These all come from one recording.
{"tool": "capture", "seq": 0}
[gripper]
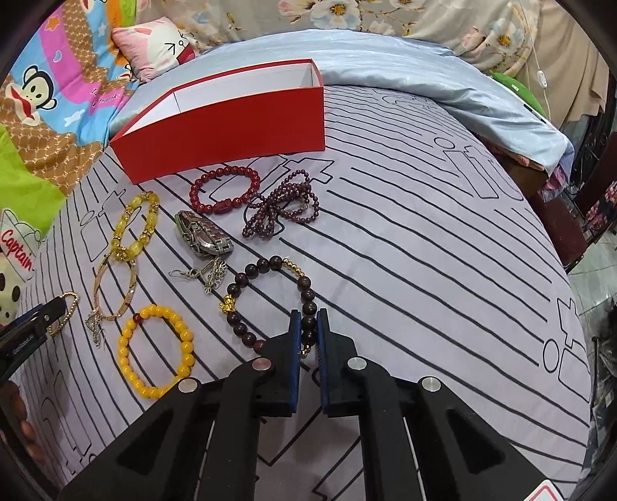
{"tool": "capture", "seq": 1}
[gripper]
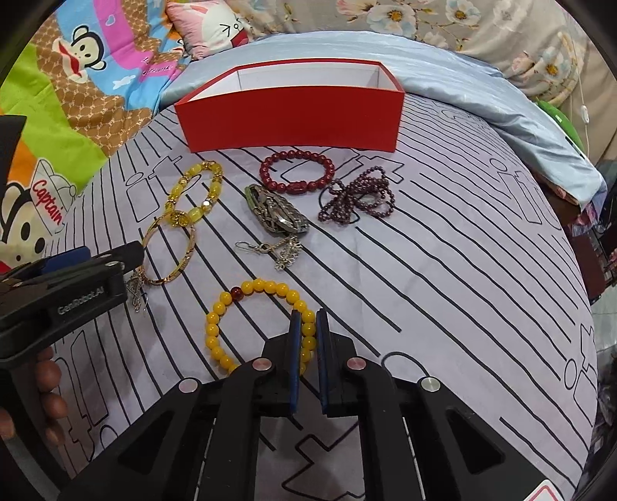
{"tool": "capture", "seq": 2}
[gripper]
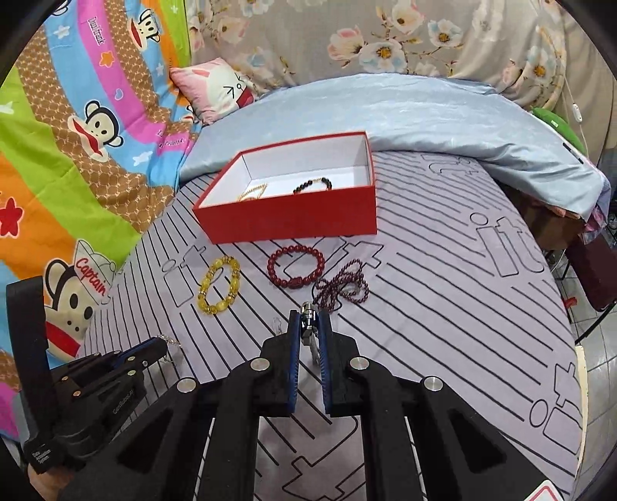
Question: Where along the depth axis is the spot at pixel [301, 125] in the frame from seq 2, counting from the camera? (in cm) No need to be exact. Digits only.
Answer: 52

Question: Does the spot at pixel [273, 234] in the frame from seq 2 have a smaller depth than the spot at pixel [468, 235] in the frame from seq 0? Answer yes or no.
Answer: no

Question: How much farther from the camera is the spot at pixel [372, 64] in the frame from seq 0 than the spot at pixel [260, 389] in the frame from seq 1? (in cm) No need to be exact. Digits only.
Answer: 29

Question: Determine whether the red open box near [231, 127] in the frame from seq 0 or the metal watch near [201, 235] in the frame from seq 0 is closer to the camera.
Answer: metal watch

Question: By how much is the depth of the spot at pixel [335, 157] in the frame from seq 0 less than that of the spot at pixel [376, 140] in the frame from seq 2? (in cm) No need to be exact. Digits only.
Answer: 19

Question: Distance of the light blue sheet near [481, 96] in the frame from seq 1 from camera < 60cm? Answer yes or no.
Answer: yes

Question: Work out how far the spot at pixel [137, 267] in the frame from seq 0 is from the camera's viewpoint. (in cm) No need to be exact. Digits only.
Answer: 15

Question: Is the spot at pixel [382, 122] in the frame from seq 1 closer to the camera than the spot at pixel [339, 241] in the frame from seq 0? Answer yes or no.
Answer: no

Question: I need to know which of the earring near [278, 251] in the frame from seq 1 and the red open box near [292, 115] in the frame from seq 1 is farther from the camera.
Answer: red open box

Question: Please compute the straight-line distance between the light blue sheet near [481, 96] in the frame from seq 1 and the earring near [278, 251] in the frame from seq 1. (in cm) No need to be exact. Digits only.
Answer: 51

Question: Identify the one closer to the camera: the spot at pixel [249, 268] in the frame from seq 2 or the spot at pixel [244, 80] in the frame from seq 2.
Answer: spot at pixel [249, 268] in the frame from seq 2

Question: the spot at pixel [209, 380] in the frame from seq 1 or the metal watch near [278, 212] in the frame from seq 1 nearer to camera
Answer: spot at pixel [209, 380] in the frame from seq 1

